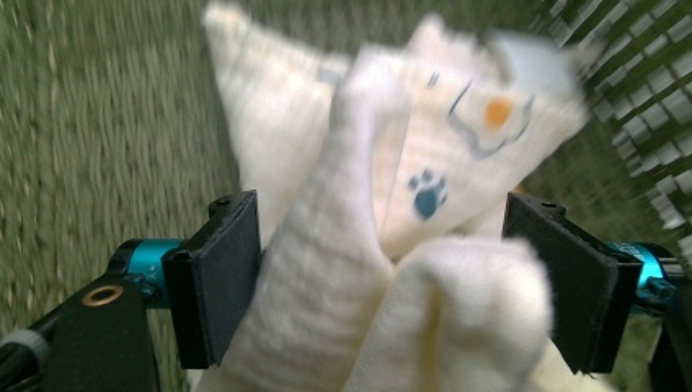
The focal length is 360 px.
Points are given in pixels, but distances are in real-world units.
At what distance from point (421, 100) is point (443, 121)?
0.014 m

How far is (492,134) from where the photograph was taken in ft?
0.529

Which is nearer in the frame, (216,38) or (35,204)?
(35,204)

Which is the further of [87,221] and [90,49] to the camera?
[90,49]

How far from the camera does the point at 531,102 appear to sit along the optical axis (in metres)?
0.165

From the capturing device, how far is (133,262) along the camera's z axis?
0.077m

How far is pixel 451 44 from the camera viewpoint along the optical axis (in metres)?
0.178

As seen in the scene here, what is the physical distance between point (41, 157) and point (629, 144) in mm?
260

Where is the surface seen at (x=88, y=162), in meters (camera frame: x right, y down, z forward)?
(-0.114, -0.015, 0.155)

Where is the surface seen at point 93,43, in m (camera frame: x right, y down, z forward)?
(-0.125, -0.076, 0.174)

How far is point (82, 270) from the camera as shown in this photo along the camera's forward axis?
0.141 meters

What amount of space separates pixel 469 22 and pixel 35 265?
8.89 inches

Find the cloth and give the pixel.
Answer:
(327,270)

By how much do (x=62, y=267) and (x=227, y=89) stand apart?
0.327ft

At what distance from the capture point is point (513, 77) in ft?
0.570

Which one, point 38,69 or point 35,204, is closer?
point 35,204

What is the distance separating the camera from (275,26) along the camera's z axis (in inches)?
7.10

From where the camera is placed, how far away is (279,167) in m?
0.148
